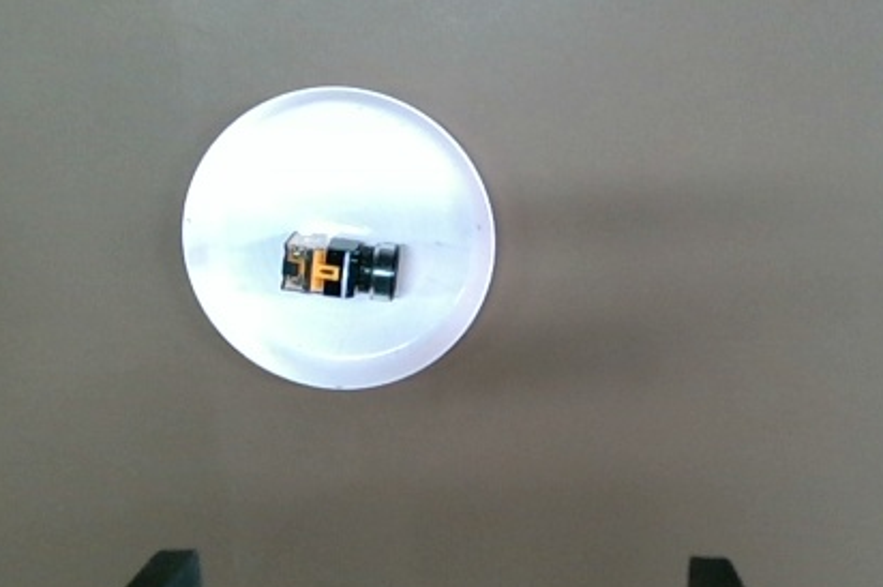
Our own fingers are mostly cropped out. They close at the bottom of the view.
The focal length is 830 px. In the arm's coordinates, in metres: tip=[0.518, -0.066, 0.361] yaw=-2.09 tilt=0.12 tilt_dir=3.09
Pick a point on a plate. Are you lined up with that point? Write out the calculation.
Plate: pixel (346, 163)
Where the gripper would land: (452, 244)
Error right in the picture ~ -0.063 m
Error up in the picture ~ 0.050 m
Picture right, in the arm's axes = (cos(yaw), sin(yaw)) = (cos(-2.09), sin(-2.09)) = (-0.496, -0.868)
Picture up, in the arm's axes = (-sin(yaw), cos(yaw)) = (0.868, -0.496)
Move = error right * picture right + error up * picture up = -0.063 * (-0.496, -0.868) + 0.050 * (0.868, -0.496) = (0.075, 0.030) m
Goal = tip + move = (0.518, -0.066) + (0.075, 0.030) = (0.593, -0.036) m
Length of the move = sqrt(0.075**2 + 0.030**2) = 0.081 m
Lined up (within 0.02 m)? 0.081 >= 0.02, so no
